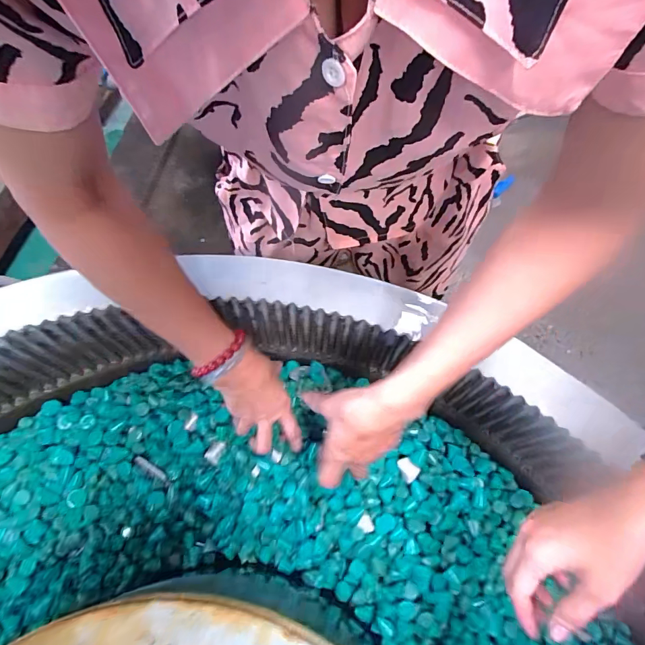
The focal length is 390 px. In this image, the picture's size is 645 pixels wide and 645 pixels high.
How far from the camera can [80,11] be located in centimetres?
15.3

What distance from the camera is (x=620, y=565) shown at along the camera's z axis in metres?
0.27

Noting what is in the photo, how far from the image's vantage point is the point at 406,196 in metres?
0.40

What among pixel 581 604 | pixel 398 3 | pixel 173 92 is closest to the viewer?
pixel 398 3

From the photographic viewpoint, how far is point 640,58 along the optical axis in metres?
0.15

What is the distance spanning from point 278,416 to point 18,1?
1.292ft

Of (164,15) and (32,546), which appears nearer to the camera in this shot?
(164,15)

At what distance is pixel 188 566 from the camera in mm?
487

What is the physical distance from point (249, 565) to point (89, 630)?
0.24 m

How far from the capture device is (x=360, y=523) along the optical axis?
0.47m

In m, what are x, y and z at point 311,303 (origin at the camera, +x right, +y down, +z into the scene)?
(-0.011, -0.021, 0.422)

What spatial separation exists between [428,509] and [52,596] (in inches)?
17.12

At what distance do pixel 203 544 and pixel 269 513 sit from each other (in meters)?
0.09

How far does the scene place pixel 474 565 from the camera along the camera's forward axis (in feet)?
1.45

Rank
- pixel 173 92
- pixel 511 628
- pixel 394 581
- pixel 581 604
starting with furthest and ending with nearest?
1. pixel 394 581
2. pixel 511 628
3. pixel 581 604
4. pixel 173 92

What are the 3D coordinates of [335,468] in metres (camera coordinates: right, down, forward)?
(0.013, 0.141, 0.379)

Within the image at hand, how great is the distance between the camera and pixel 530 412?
0.39 m

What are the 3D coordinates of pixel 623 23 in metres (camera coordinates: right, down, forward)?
(0.102, -0.102, 0.129)

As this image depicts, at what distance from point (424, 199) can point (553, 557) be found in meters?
0.33

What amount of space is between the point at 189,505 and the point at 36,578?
0.17m

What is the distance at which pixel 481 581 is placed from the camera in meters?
0.44

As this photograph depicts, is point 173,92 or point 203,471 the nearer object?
point 173,92
